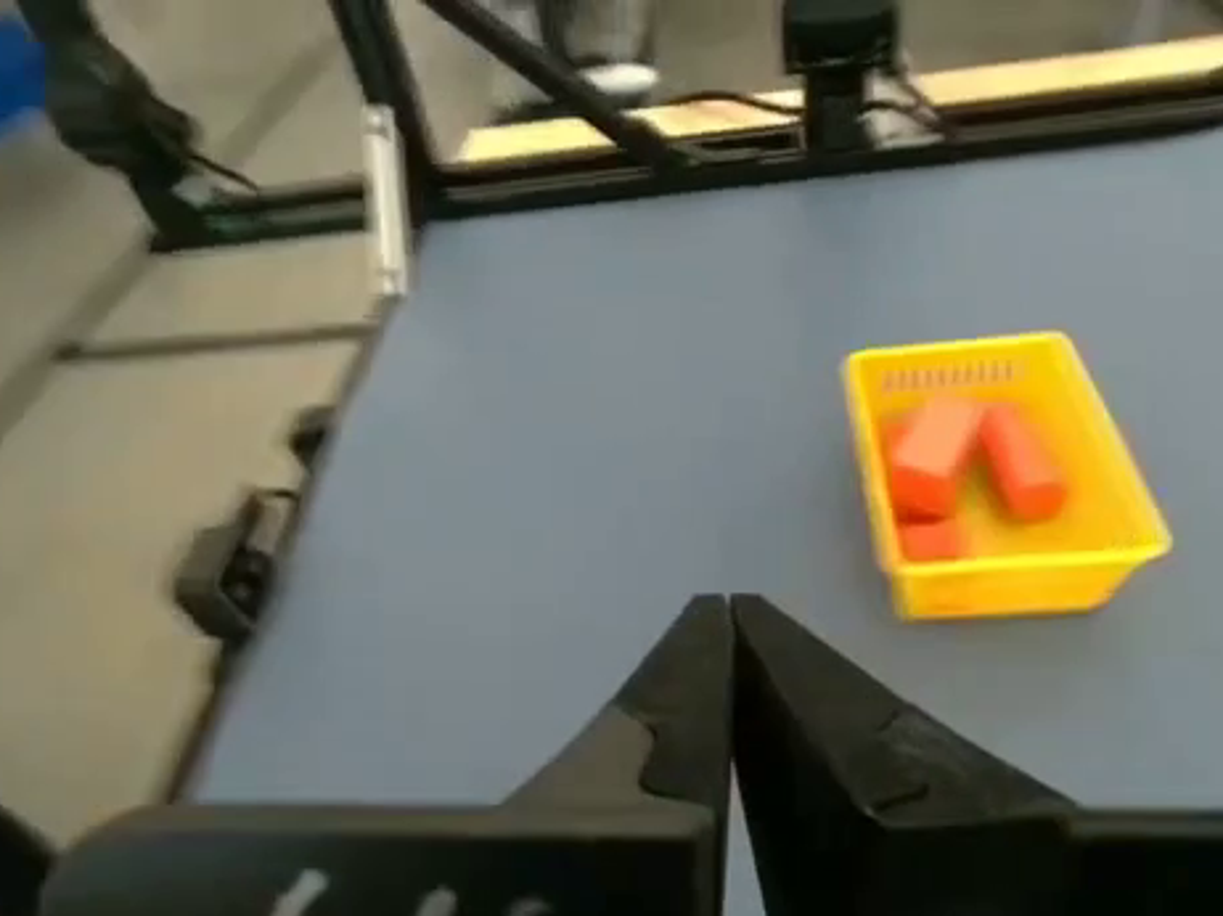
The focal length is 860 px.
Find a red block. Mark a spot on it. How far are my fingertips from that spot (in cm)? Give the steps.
Where the fingertips would meet: at (724, 629), depth ≈ 10.9 cm
Red block: at (1028, 480), depth ≈ 41.3 cm
Ahead = object depth - fingertip depth = 41.3 - 10.9 = 30.4 cm
Right of the fingertips ≈ 17.7 cm
Down from the fingertips ≈ -2.0 cm
Straight-line distance = √(ahead² + right² + down²) = √(30.4² + 17.7² + (-2.0)²) = 35.2 cm
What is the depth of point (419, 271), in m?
0.709
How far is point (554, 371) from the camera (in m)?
0.586
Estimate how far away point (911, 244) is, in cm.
62.9
